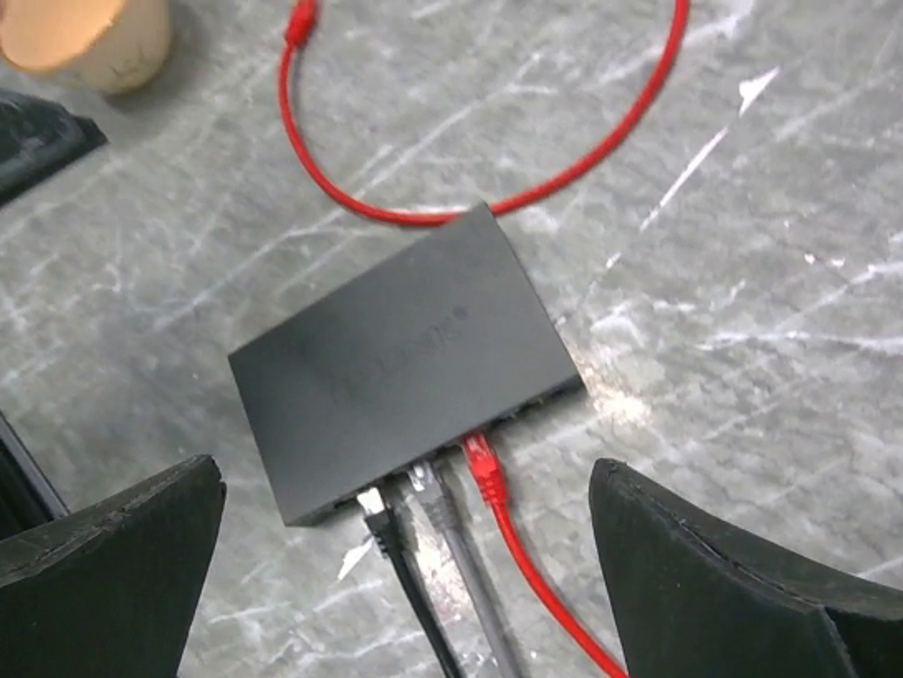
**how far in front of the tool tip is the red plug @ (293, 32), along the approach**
35 centimetres forward.

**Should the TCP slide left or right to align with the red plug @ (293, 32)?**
Should be left.

